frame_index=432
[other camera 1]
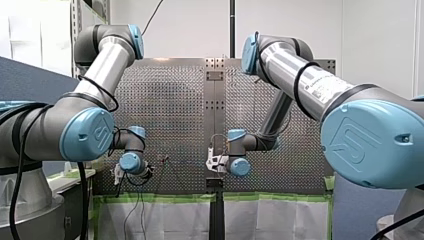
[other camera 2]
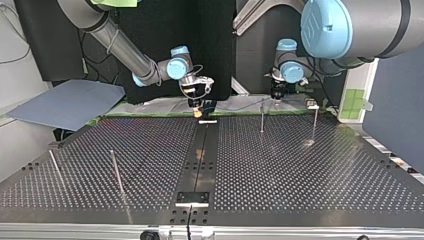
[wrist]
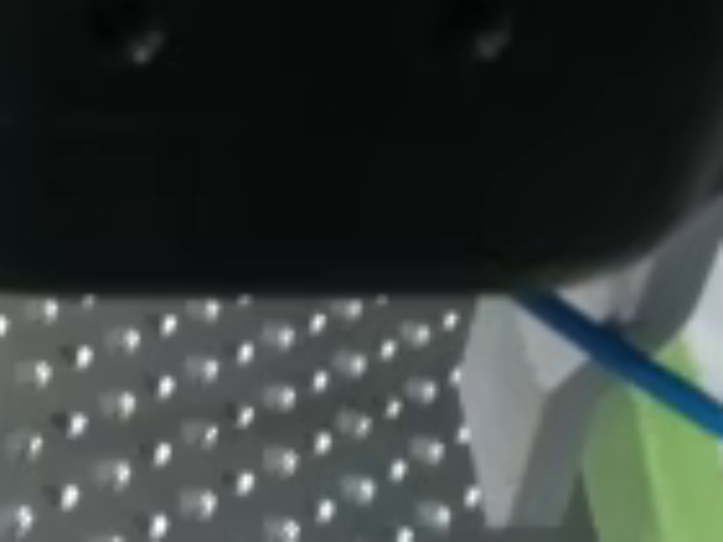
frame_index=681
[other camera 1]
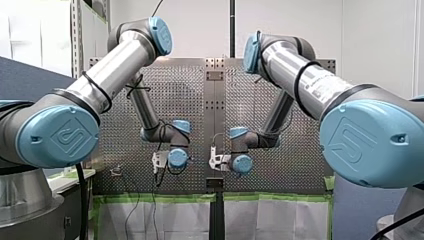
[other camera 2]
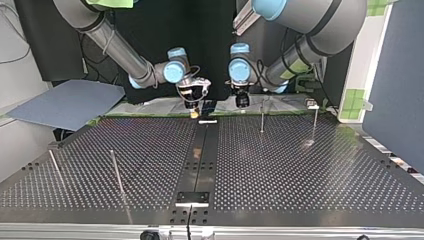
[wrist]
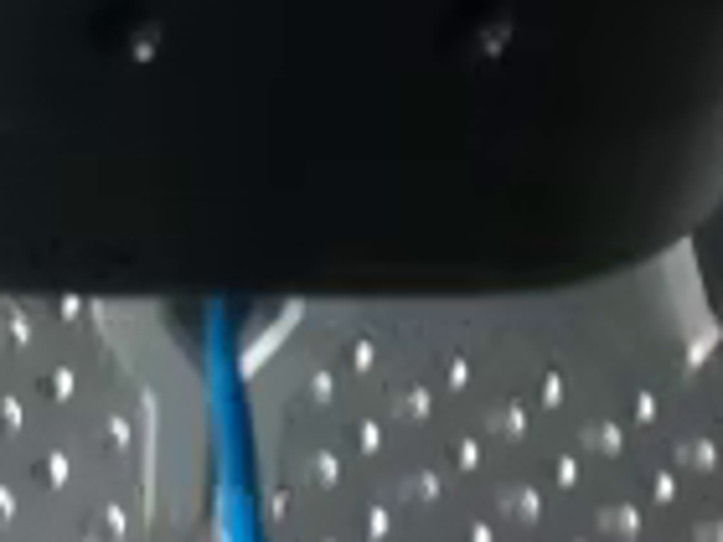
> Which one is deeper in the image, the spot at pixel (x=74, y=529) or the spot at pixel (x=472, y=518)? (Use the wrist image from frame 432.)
the spot at pixel (x=472, y=518)
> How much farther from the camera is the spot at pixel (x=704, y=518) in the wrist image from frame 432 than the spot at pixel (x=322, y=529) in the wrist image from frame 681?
134 millimeters
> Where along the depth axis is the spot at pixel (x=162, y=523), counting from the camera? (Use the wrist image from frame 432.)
314 millimeters
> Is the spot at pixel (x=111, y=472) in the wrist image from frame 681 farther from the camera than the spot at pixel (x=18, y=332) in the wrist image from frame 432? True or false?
false
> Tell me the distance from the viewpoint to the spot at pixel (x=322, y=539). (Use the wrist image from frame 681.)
281 millimeters
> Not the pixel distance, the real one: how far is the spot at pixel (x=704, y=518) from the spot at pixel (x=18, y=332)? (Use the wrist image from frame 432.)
188 millimeters
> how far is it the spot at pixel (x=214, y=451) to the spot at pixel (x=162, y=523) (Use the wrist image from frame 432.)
29 millimeters
